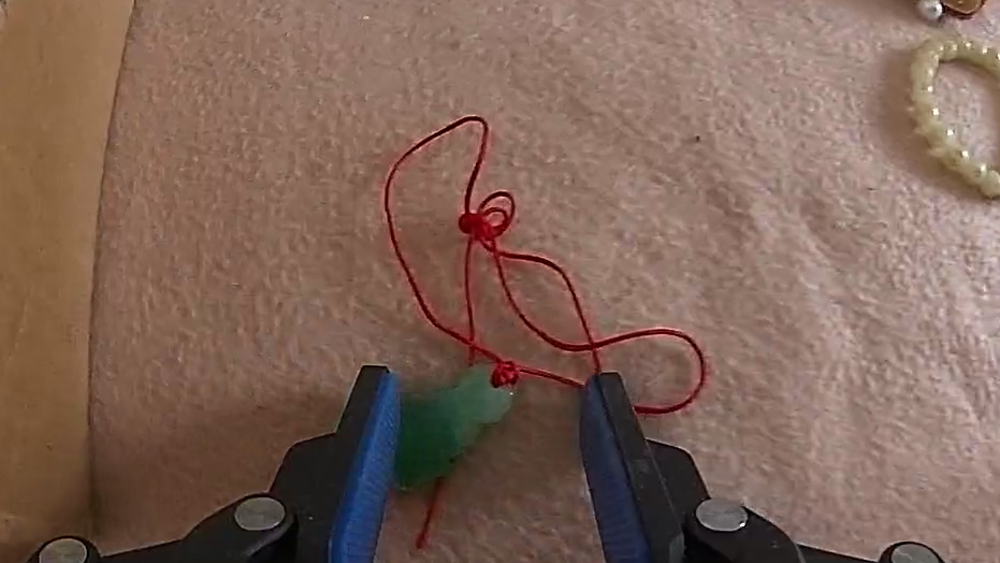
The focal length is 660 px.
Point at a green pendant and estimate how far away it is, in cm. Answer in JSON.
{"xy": [448, 418], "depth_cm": 12.2}
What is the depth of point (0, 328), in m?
0.09
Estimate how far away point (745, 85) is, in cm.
16.1
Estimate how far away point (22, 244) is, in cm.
9.5
